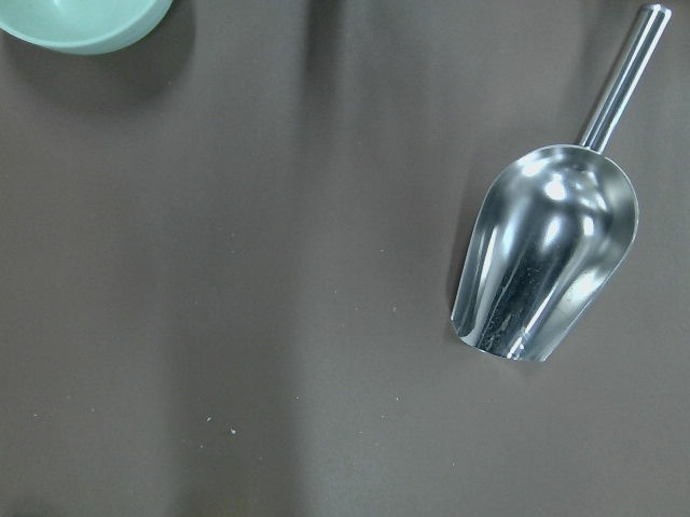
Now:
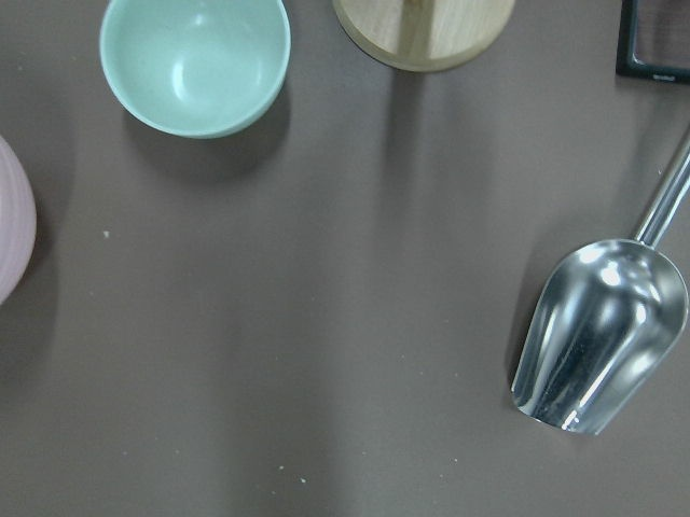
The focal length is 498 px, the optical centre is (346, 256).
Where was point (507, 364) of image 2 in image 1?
[448, 293]
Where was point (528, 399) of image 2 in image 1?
[471, 329]
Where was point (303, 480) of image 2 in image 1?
[233, 431]
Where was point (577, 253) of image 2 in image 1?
[517, 165]
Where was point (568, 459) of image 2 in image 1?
[516, 390]
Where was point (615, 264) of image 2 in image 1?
[559, 176]
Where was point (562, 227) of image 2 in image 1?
[503, 141]
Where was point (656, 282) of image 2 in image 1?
[603, 192]
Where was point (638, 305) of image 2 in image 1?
[586, 219]
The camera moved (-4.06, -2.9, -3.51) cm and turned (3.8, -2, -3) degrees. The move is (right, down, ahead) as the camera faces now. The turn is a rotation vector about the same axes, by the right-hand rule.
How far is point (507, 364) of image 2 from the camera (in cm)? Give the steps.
In image 1: (448, 293)
Lens distortion: small
Without the rotation = (448, 293) rotated by (-3.8, 2, 3) degrees = (464, 333)
Disparity in x = 464 - 507 = -43 px
Pixels from centre = 464 - 346 = 118 px
Depth = (focal length * move right - pixels from centre * move ahead) / disparity = (498 * (-4.06) - 118 * (-3.51)) / (-43) = (-2021.88 - (-414.18)) / (-43) = -1607.7 / (-43) = 37.4 cm
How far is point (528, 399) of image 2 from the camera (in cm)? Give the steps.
In image 1: (471, 329)
Lens distortion: small
Without the rotation = (471, 329) rotated by (-3.8, 2, 3) degrees = (486, 371)
Disparity in x = 486 - 528 = -42 px
Pixels from centre = 486 - 346 = 140 px
Depth = (focal length * move right - pixels from centre * move ahead) / disparity = (498 * (-4.06) - 140 * (-3.51)) / (-42) = (-2021.88 - (-491.4)) / (-42) = -1530.48 / (-42) = 36.4 cm
